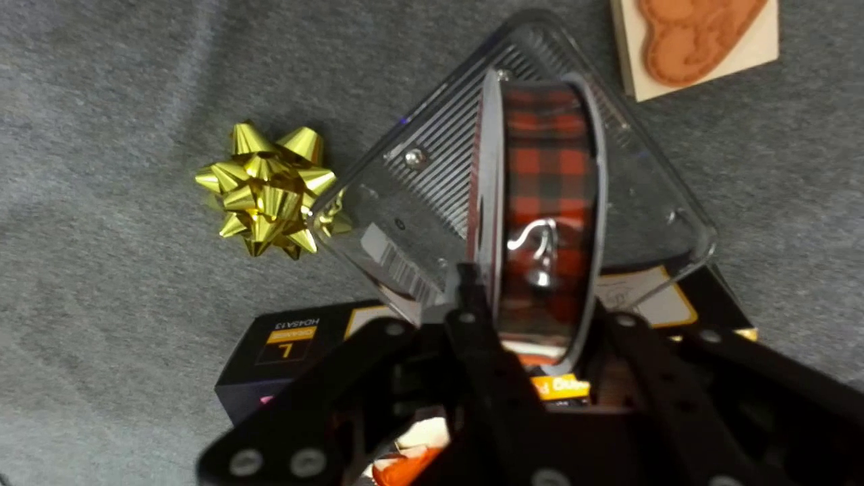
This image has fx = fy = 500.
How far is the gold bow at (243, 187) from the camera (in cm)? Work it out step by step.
Real size: about 5.5 cm
Edge pixels: (196, 182), (318, 196)
Size in pixels = sqrt((318 - 196)^2 + (196 - 182)^2) = 123 px
Depth = focal length * real size / size in pixels = 500 * 5.5 / 123 = 22.4 cm
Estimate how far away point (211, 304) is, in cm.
28.3
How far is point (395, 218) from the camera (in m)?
0.237
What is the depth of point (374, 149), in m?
0.223
